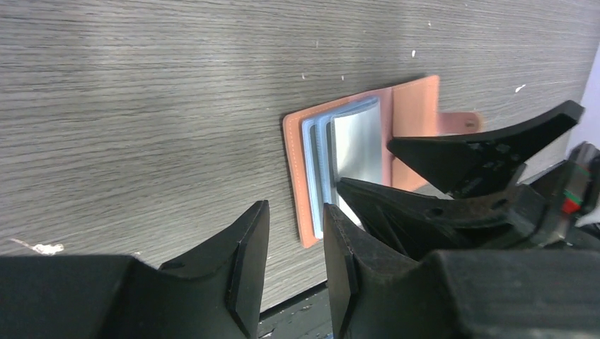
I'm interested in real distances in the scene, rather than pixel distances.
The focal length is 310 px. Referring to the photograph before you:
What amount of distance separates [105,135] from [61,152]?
0.063 ft

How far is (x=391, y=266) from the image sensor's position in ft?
0.23

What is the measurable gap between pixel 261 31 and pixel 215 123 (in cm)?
5.9

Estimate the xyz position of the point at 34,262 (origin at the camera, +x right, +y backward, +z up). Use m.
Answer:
(-0.030, -0.034, -0.010)

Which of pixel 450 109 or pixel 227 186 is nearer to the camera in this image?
pixel 227 186

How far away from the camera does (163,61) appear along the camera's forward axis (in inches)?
5.91

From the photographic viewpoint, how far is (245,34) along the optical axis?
6.68 inches

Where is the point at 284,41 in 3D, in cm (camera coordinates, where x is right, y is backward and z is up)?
(-0.9, -18.4, 7.8)

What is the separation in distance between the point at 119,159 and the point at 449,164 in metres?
0.22

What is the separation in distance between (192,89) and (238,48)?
0.04 metres

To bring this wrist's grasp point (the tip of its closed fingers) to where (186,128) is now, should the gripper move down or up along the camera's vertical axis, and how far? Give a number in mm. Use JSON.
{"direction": "up", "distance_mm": 41}

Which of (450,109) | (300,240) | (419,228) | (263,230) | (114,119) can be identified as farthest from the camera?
(450,109)

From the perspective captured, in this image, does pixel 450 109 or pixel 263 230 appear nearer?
pixel 263 230

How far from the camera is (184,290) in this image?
4.6 cm

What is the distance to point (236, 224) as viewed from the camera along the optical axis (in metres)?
0.11

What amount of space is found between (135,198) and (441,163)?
0.21 m

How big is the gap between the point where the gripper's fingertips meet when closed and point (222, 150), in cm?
6.1

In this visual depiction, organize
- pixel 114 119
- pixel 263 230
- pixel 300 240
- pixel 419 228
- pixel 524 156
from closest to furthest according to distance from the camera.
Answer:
1. pixel 263 230
2. pixel 114 119
3. pixel 419 228
4. pixel 524 156
5. pixel 300 240

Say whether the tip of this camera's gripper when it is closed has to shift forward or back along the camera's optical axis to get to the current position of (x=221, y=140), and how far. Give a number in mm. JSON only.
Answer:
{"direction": "forward", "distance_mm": 30}

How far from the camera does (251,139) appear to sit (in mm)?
190

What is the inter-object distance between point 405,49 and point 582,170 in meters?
0.15

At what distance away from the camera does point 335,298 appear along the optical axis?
0.310 ft

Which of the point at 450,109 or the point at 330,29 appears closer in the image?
the point at 330,29

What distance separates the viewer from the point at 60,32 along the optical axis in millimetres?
126

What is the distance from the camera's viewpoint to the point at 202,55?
16.0cm

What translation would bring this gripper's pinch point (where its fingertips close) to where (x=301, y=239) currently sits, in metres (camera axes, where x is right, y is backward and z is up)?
(0.004, -0.084, -0.035)

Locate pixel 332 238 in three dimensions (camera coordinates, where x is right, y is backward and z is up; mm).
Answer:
(11, -104, -23)
